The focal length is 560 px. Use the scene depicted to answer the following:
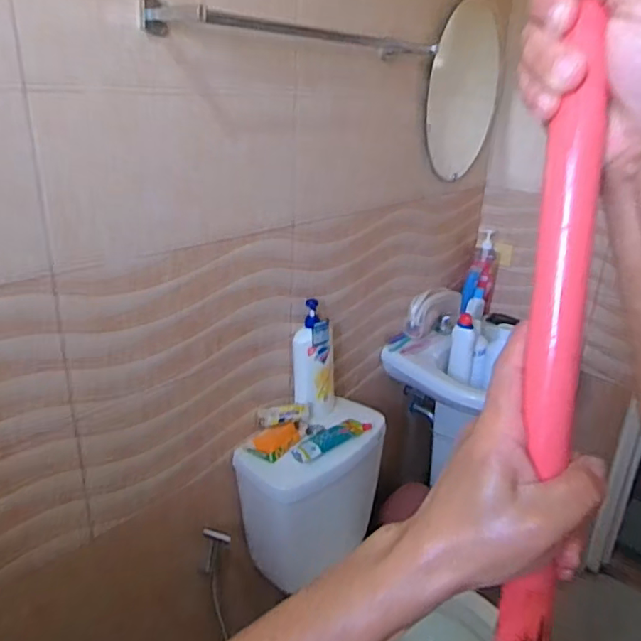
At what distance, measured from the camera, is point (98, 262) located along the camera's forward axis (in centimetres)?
86.4

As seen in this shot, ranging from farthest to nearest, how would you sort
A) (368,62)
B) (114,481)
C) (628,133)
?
(368,62), (114,481), (628,133)

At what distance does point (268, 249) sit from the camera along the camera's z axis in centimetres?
113.8

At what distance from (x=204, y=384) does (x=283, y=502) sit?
297mm

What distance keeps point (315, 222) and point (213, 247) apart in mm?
281

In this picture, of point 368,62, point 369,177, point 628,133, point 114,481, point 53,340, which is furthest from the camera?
point 369,177

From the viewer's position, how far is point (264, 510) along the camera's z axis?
120.5 centimetres

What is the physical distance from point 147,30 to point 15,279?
405 mm

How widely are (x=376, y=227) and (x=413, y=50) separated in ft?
1.314

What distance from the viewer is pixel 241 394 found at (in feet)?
3.907

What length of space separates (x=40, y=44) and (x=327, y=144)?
1.944 ft

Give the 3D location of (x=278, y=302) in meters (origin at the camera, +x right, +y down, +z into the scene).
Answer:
(-0.090, -0.039, 1.205)

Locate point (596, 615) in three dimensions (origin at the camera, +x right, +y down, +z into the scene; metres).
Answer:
(0.864, 0.922, 1.751)

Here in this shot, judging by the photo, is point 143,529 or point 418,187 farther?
point 418,187

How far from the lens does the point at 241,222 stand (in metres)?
1.065

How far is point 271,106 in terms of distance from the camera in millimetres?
1034

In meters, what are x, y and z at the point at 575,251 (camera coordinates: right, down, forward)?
(0.117, -0.032, 0.258)

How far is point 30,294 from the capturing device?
0.806m

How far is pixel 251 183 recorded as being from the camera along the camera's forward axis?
105.6 cm

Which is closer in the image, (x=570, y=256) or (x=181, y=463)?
(x=570, y=256)

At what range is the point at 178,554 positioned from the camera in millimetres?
1174

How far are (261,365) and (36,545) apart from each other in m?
0.527

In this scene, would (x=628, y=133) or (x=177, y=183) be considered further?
(x=177, y=183)
